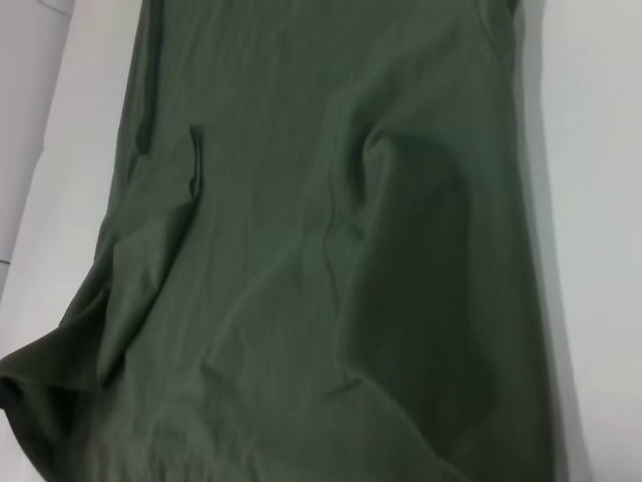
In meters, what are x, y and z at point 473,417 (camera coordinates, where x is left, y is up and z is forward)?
(-0.055, -0.064, 0.227)

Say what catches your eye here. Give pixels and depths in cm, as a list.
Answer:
- shirt (322, 252): 31.3 cm

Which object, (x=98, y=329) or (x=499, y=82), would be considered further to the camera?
(x=98, y=329)

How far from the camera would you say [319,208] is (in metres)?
0.326

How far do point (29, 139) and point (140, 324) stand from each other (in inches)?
21.76

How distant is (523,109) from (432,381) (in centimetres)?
11.8

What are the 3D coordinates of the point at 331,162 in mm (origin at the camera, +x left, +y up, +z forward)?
(-3, 44, 326)

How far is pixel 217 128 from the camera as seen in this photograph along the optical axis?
450 millimetres

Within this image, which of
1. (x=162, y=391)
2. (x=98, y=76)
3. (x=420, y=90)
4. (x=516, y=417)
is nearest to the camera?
(x=516, y=417)

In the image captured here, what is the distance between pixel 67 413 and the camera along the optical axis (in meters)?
0.506

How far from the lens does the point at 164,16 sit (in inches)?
23.88

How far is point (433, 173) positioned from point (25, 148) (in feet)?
2.572

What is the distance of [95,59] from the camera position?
76.6cm

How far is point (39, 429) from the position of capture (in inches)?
19.57

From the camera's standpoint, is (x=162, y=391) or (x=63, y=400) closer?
(x=162, y=391)

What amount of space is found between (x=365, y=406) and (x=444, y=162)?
11.2cm

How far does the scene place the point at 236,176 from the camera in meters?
0.410

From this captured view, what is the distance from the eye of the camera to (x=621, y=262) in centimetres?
21.1
